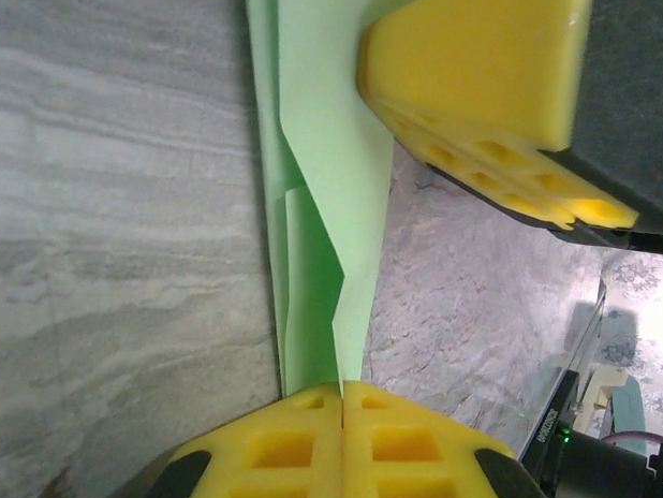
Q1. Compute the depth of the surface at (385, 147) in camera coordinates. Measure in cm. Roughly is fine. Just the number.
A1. 10

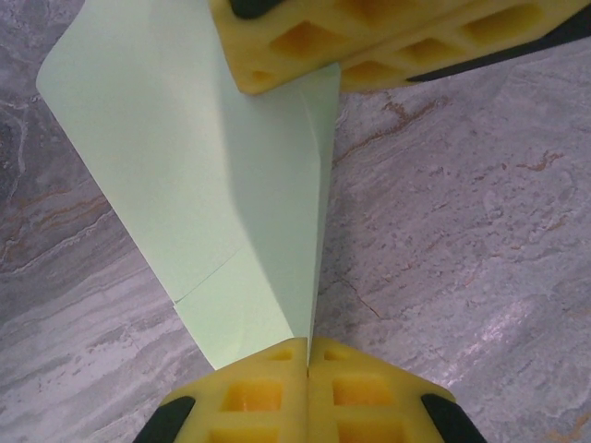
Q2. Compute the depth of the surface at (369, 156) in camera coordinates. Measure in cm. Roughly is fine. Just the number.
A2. 13

